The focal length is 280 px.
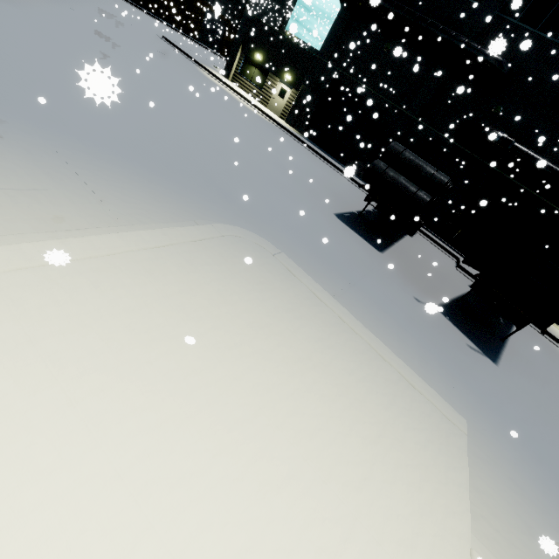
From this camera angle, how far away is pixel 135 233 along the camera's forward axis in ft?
12.5

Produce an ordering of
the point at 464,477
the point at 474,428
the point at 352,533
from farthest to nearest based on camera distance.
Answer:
the point at 474,428 > the point at 464,477 > the point at 352,533

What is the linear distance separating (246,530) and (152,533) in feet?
2.20

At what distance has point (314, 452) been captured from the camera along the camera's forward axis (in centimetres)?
282

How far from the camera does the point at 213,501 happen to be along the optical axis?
2.11 meters

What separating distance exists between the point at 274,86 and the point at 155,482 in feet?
90.2

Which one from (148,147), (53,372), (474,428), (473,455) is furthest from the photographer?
(148,147)

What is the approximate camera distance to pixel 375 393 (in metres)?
3.94

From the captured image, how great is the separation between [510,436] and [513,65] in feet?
66.4

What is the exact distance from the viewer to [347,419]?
11.0 ft

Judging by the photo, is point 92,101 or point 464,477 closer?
point 464,477

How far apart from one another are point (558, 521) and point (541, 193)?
60.7 feet

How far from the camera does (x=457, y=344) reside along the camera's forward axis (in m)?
7.52

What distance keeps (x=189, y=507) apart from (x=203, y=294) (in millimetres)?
2212

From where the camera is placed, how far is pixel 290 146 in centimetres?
1748

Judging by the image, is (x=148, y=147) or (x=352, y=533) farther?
(x=148, y=147)

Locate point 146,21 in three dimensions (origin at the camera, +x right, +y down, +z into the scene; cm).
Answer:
(-1396, -2705, 2930)

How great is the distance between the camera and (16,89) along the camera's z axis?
565 centimetres

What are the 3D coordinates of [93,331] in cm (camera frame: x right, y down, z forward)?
(-171, 48, 258)

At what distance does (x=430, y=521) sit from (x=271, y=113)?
25.4 meters

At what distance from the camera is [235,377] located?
2.98 m

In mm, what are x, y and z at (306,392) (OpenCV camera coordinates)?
(317, 1344, 3322)

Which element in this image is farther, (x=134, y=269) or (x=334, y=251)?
(x=334, y=251)
